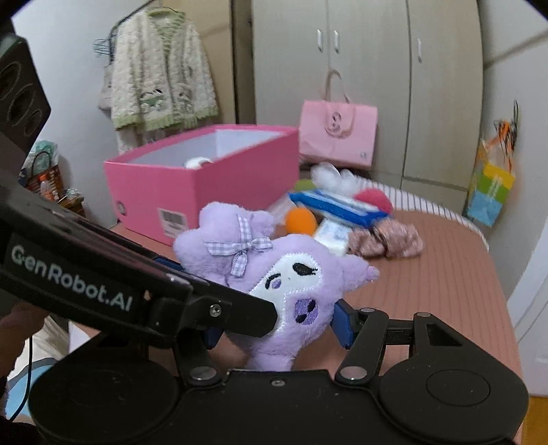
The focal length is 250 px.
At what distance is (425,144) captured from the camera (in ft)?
3.01

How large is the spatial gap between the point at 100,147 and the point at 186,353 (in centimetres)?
177.6

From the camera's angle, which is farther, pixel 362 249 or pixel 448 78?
pixel 448 78

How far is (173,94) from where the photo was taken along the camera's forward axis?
997mm

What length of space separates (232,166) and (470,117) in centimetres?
110.6

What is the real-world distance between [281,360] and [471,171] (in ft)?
4.04

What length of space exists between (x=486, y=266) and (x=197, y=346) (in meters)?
0.38

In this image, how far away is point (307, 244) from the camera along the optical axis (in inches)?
5.34

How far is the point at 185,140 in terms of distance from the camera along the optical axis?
17.87 inches

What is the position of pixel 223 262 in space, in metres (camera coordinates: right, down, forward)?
(-0.027, 0.010, 0.126)

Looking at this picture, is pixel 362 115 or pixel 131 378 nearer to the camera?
pixel 131 378

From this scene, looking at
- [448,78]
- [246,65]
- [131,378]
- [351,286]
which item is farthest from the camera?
[246,65]

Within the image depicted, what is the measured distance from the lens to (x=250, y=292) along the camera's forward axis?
11.9 cm

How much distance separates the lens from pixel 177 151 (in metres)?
0.44

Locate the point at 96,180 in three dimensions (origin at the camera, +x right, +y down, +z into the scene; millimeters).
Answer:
(-1176, -403, 1330)

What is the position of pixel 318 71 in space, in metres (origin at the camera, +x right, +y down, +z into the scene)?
(0.177, -0.739, 0.912)

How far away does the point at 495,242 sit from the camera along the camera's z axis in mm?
626

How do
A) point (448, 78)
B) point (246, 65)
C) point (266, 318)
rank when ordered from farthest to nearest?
point (246, 65)
point (448, 78)
point (266, 318)

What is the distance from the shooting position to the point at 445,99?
775 millimetres

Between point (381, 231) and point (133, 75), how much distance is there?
1146 mm

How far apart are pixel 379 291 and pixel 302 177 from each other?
36.4cm

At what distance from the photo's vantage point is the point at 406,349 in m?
0.18

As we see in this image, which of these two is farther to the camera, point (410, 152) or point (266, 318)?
point (410, 152)
